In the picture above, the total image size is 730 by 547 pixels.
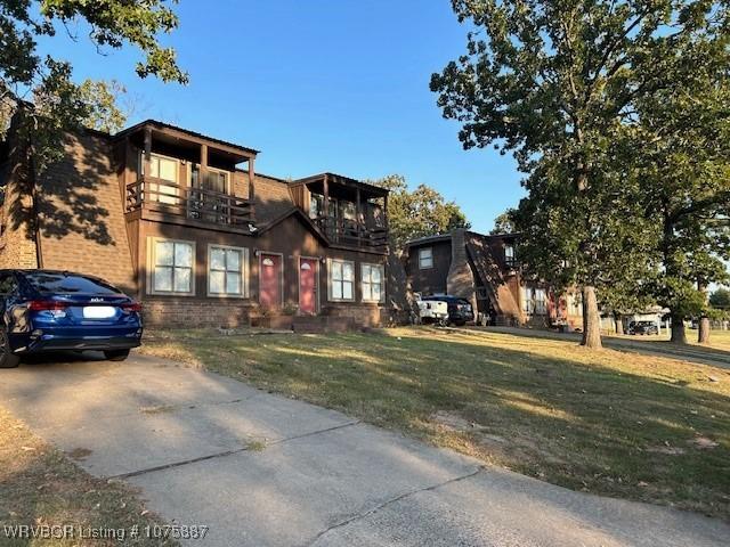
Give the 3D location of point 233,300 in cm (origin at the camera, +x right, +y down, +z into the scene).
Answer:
(-439, 89, 1873)

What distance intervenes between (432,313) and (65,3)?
22.3 meters

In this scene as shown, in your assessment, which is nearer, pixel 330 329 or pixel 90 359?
pixel 90 359

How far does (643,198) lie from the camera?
18.8m

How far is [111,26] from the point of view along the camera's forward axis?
10.5 metres

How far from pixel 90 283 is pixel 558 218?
14034mm

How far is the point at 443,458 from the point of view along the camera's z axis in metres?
5.68

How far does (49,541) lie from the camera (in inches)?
134

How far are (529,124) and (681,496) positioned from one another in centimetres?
1455

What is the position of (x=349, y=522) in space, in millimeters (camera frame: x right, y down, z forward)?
(-110, 1785, 4023)

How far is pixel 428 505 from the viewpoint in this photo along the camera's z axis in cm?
442

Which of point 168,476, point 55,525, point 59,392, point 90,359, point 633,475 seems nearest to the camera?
point 55,525

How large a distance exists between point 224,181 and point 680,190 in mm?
15652

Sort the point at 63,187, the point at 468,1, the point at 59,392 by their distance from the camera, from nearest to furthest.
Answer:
1. the point at 59,392
2. the point at 63,187
3. the point at 468,1

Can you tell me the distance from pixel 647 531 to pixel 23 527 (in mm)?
4343

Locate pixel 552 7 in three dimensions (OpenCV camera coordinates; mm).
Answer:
(5923, -8408, 17734)

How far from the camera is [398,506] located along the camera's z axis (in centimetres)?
437

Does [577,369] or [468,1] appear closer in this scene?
[577,369]

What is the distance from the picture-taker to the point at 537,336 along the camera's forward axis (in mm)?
24859

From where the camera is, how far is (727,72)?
17703mm

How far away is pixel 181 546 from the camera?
138 inches

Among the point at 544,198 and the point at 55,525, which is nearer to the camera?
the point at 55,525

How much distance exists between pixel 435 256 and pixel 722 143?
2224cm
